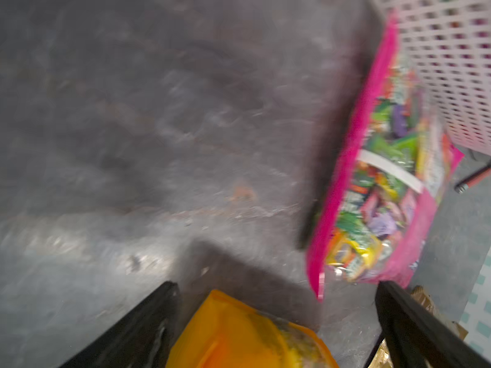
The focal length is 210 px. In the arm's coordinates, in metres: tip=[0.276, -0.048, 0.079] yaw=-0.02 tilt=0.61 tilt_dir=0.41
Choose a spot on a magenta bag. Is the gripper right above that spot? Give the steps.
Magenta bag: pixel (400, 159)
Spot straight below the gripper: (225, 232)
Offset right in the image ~ 0.147 m
Offset up in the image ~ 0.044 m
Image right, in the arm's axes = (cos(yaw), sin(yaw)) = (cos(-0.02), sin(-0.02)) = (1.000, -0.020)
Image up, in the arm's axes = (-sin(yaw), cos(yaw)) = (0.020, 1.000)
Move = offset right * image right + offset up * image up = 0.147 * (1.000, -0.020) + 0.044 * (0.020, 1.000) = (0.148, 0.041) m
Goal = tip + move = (0.276, -0.048) + (0.148, 0.041) = (0.424, -0.007) m
Length of the move = sqrt(0.148**2 + 0.041**2) = 0.154 m
Lined up (within 0.02 m)? 0.154 >= 0.02, so no
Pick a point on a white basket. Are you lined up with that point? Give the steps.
White basket: pixel (479, 47)
Spot straight below the gripper: (225, 232)
Offset right in the image ~ 0.155 m
Offset up in the image ~ 0.118 m
Image right, in the arm's axes = (cos(yaw), sin(yaw)) = (cos(-0.02), sin(-0.02)) = (1.000, -0.020)
Image up, in the arm's axes = (-sin(yaw), cos(yaw)) = (0.020, 1.000)
Move = offset right * image right + offset up * image up = 0.155 * (1.000, -0.020) + 0.118 * (0.020, 1.000) = (0.157, 0.115) m
Goal = tip + move = (0.276, -0.048) + (0.157, 0.115) = (0.433, 0.067) m
Length of the move = sqrt(0.157**2 + 0.115**2) = 0.195 m
Lined up (within 0.02 m)? 0.195 >= 0.02, so no
